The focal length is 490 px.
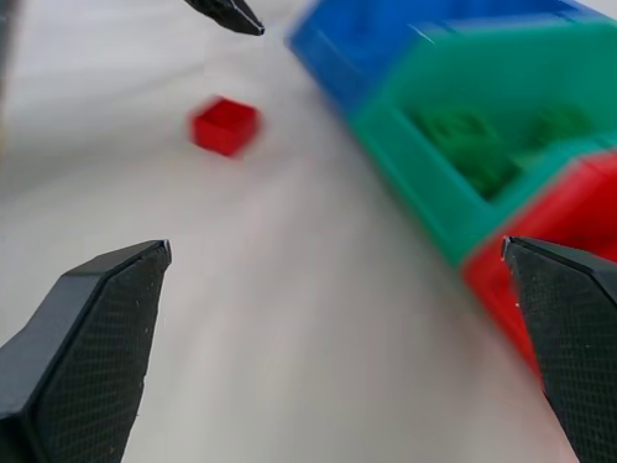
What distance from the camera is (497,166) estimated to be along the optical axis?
254 millimetres

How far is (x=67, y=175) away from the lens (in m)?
0.272

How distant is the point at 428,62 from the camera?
0.837 feet

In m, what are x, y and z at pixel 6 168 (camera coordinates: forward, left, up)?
(0.273, 0.170, 0.035)

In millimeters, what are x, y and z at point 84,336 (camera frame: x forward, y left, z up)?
(65, 30, -14)

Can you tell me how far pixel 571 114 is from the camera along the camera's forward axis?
1.046 feet

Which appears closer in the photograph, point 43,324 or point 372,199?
point 43,324

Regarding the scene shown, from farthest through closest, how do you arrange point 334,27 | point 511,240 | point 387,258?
point 334,27, point 387,258, point 511,240

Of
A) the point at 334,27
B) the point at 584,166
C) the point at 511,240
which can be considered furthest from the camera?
the point at 334,27

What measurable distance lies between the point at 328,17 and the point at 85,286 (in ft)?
1.050

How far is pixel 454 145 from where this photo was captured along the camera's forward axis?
23.8 centimetres

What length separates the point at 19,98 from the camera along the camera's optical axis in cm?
32.7

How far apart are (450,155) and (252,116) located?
0.408 feet

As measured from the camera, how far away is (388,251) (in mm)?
242

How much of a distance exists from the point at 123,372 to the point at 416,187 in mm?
185

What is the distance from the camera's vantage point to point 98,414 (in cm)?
6.9

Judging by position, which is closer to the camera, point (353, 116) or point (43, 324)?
point (43, 324)

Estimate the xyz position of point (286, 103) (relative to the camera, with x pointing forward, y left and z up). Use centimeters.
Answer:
(34.0, 1.6, 9.0)

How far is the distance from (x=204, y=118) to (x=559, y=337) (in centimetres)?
25.1

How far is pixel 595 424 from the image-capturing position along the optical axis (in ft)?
0.236

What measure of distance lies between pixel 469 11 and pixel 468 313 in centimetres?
28.0

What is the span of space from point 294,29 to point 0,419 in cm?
33.6

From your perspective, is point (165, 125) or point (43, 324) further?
point (165, 125)
